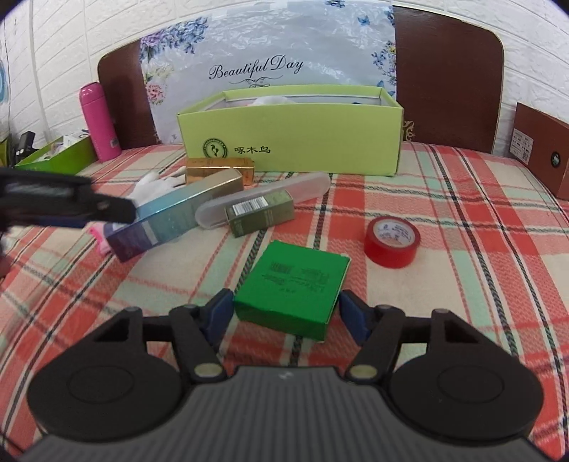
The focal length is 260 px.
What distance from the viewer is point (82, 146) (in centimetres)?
46.6

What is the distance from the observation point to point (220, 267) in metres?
0.21

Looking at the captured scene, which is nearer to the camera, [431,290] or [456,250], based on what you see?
[431,290]

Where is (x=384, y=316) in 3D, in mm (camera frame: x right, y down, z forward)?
(35, 30, 85)

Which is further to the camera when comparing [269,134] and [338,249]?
[269,134]

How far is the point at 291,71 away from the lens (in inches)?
15.21

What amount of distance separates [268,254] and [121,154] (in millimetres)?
576

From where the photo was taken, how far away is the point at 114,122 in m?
0.51

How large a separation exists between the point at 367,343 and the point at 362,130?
25.8 cm

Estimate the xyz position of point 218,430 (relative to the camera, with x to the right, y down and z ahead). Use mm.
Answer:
(-12, 37, 37)

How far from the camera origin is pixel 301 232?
0.774ft

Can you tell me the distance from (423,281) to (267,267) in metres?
0.12

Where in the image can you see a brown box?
(544, 149)

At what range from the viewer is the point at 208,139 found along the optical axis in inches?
12.45

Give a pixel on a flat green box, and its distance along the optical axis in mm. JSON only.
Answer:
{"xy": [295, 284], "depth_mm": 140}

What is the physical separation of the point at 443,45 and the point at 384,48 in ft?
0.35

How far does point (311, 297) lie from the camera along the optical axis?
5.23 inches

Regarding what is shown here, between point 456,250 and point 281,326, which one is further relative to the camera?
point 456,250

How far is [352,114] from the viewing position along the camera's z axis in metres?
0.26
